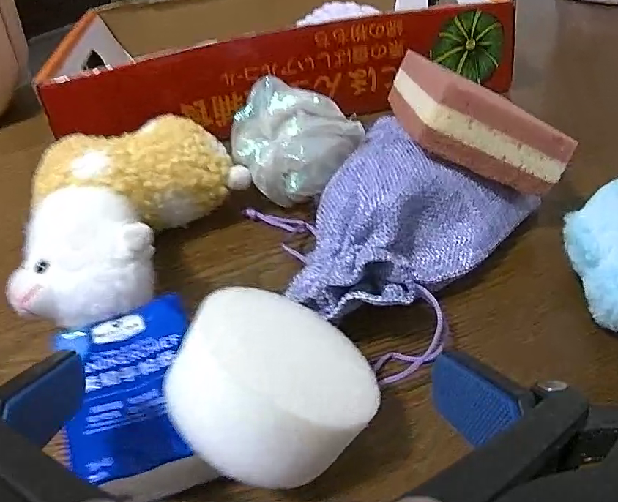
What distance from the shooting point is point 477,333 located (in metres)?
0.21

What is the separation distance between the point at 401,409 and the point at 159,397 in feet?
0.27

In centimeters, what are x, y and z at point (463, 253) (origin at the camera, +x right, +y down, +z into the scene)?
(6.5, 0.1, 22.4)

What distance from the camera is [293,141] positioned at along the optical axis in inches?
10.11

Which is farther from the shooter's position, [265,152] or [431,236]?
[265,152]

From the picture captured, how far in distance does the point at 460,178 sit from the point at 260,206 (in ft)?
0.36

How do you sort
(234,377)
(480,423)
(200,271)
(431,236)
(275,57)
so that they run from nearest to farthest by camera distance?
(480,423)
(234,377)
(431,236)
(200,271)
(275,57)

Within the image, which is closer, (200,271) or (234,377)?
(234,377)

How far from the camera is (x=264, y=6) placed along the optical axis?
0.51m

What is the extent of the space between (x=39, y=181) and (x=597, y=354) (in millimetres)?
260

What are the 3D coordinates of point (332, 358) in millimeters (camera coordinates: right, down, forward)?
(7, 33, 164)

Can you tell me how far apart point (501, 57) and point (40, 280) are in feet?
1.07

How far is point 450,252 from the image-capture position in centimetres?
22.5

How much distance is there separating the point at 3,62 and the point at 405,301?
0.43 metres

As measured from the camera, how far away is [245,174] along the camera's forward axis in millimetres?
271

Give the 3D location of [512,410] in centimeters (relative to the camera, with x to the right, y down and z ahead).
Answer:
(4.2, 3.3, 10.3)

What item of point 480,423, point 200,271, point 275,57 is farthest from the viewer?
point 275,57

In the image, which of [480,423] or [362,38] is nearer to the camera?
[480,423]

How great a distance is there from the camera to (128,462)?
0.15 metres

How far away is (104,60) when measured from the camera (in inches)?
17.37

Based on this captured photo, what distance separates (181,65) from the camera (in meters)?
0.32

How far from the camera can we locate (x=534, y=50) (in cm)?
43.9

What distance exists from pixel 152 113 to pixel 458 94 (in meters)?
0.20
